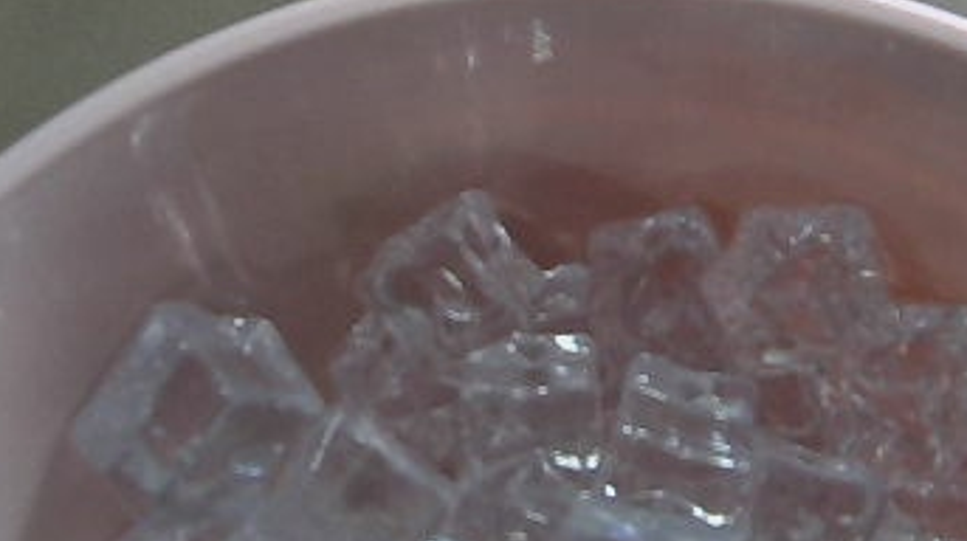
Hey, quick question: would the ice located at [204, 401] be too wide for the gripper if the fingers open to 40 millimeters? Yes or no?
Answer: No
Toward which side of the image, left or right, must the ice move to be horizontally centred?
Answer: Right
